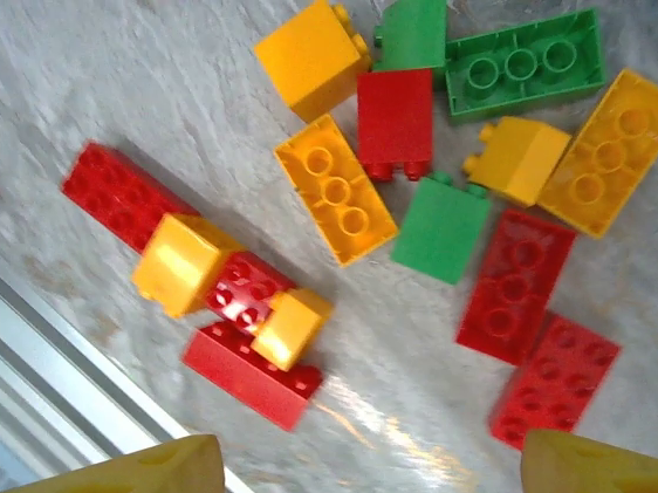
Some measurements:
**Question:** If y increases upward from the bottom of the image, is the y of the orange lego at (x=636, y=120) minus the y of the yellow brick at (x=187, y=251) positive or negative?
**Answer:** positive

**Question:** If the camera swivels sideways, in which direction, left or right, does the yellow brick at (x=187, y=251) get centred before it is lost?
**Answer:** left

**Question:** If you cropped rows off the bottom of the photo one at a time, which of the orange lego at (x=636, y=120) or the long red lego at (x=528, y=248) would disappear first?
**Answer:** the long red lego

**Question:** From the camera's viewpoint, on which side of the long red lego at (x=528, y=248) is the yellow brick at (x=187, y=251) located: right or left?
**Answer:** left

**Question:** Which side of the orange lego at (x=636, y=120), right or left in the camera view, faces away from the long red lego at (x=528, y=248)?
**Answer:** right

